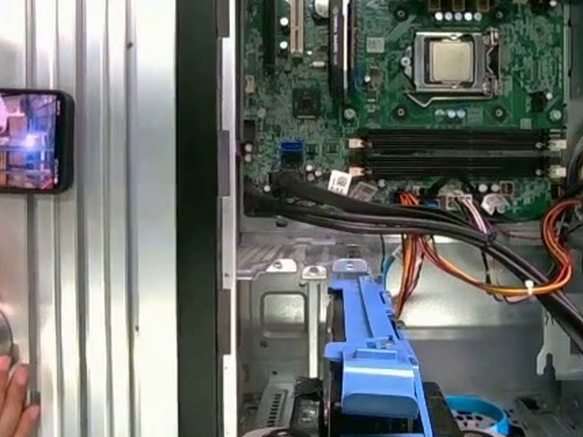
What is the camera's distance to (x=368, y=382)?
4.80 inches

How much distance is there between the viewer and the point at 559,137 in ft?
1.243

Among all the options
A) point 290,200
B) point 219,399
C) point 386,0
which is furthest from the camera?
point 386,0

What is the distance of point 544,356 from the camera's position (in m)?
0.361

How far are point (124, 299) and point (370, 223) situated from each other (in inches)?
8.70

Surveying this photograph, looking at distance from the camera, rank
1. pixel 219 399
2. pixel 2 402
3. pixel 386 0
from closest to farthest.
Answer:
1. pixel 219 399
2. pixel 386 0
3. pixel 2 402

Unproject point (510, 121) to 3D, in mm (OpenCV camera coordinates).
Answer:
(167, -74, 393)

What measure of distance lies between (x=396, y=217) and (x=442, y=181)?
0.078m

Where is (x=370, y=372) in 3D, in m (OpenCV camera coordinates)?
(0.018, 0.035, 0.124)

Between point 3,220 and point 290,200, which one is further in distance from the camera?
point 3,220

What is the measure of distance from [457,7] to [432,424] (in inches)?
13.69

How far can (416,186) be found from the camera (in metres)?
0.398

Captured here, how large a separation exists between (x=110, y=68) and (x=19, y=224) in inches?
5.69

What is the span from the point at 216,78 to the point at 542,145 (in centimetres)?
26.0

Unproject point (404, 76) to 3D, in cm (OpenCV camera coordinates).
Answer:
(8.6, -10.8, 39.7)

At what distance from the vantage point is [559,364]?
1.183 feet

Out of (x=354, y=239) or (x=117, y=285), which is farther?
(x=117, y=285)

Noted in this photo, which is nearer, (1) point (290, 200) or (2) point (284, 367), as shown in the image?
(1) point (290, 200)

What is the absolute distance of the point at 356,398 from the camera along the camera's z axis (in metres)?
0.120

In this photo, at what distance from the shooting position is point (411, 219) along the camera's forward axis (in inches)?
13.29

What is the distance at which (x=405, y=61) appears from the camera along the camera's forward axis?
0.393 m

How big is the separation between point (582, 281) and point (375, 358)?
29.9 cm

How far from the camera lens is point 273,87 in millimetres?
401
